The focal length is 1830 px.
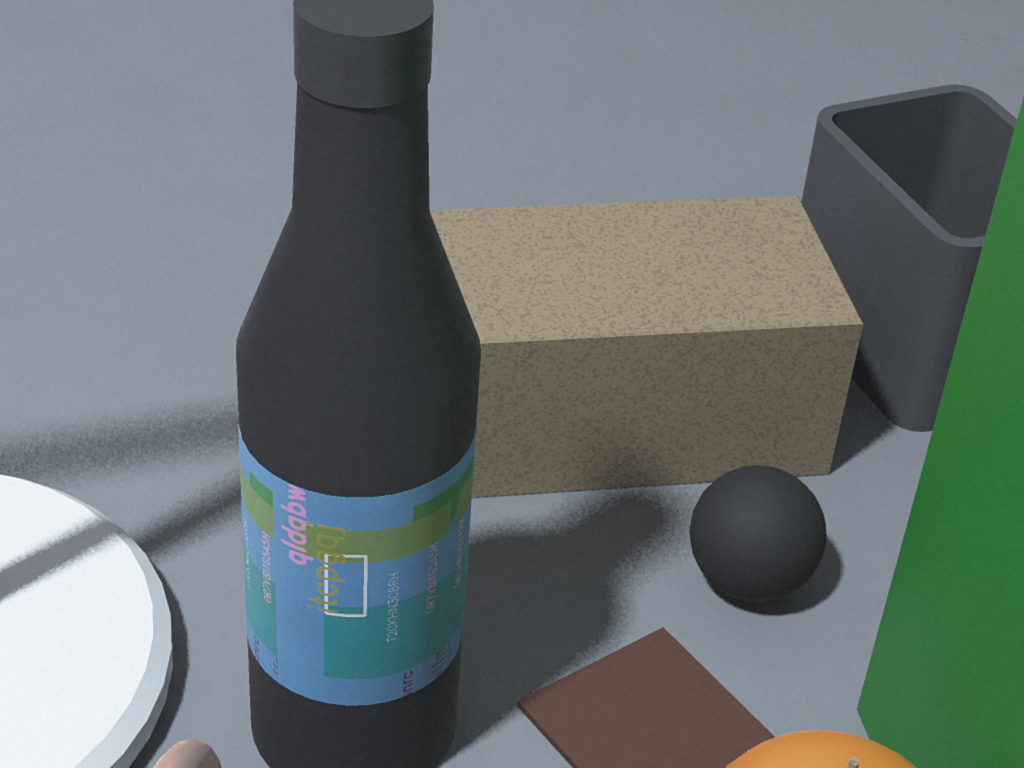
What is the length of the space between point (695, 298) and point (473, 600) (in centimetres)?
12.1

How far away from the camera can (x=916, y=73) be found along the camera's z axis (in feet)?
2.83

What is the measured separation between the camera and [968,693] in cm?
47.0

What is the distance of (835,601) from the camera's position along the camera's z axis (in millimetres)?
586

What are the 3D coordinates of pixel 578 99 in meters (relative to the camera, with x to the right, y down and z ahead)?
(0.030, -0.128, 0.823)

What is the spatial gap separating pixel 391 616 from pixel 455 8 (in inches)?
18.81

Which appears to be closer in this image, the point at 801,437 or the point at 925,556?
the point at 925,556

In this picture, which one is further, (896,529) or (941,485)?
(896,529)

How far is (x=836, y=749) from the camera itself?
0.46 m

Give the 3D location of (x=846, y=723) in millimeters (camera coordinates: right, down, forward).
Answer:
(100, 101, 547)

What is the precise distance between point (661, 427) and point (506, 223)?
0.287 feet

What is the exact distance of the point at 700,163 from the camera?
2.582 ft

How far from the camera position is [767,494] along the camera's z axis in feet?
1.84

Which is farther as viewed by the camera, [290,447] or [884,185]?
[884,185]

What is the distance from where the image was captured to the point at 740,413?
0.61m

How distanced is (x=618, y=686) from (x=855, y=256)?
0.20 metres

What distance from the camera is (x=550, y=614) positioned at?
0.57 m

